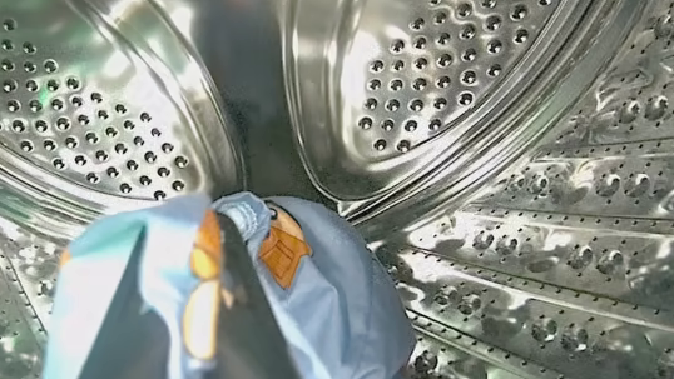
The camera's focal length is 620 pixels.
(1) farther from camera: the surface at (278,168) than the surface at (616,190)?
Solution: Yep
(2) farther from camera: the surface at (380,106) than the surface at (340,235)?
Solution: Yep
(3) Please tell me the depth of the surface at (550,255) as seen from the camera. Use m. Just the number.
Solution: 0.399
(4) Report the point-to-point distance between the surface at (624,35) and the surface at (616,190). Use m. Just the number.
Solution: 0.096
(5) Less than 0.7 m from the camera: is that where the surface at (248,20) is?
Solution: Yep
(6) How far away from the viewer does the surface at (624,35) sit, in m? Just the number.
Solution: 0.401
